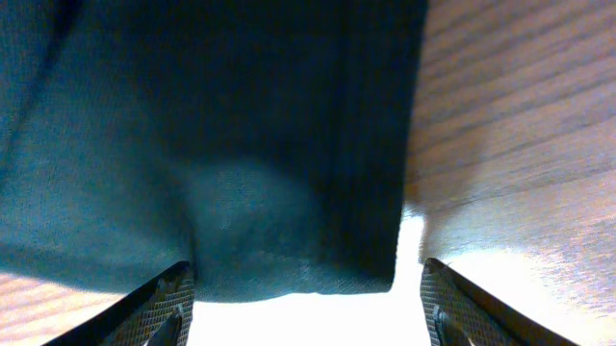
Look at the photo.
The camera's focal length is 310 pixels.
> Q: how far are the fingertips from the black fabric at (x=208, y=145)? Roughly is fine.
Roughly 5 centimeters.
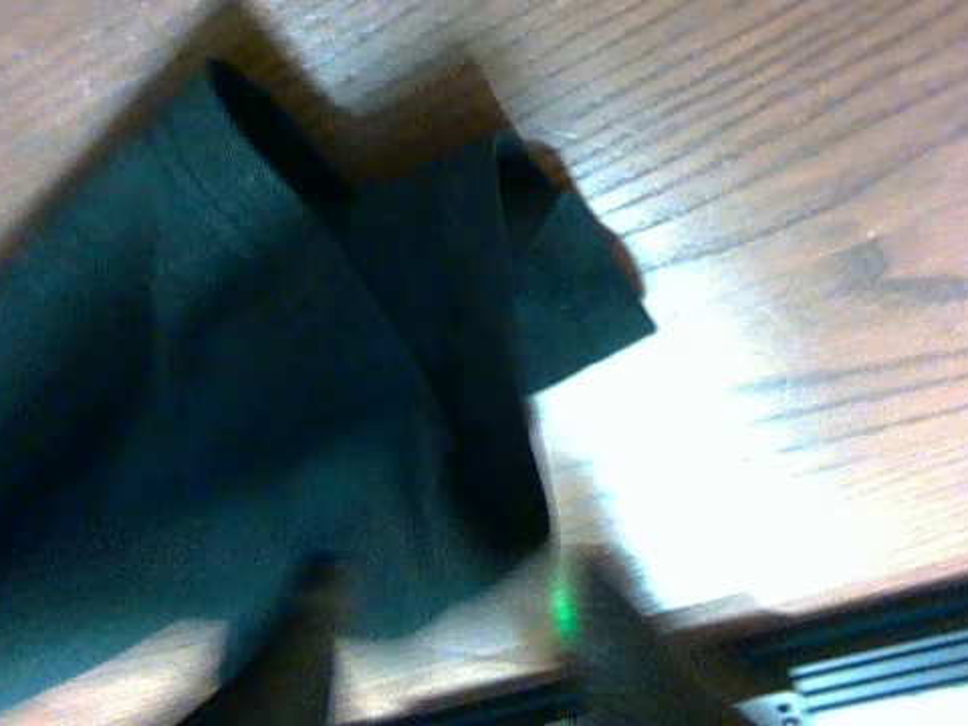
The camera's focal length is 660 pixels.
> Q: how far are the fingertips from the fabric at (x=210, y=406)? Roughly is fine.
Roughly 13 centimeters.
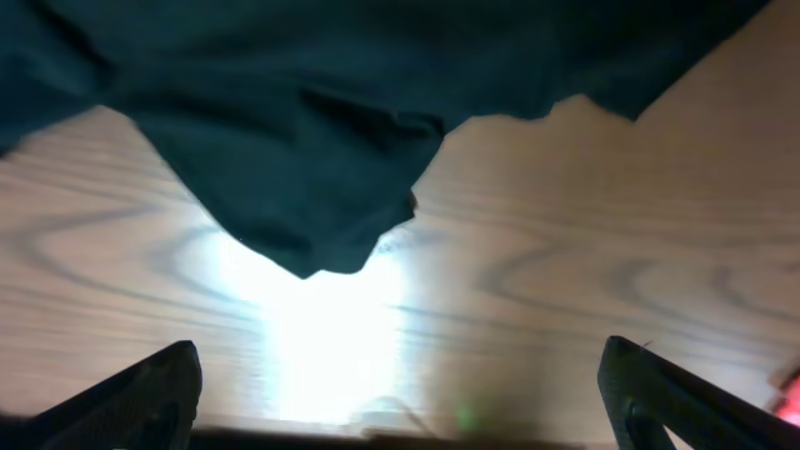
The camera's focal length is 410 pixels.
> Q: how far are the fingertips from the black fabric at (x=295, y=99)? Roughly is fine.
Roughly 19 centimeters.
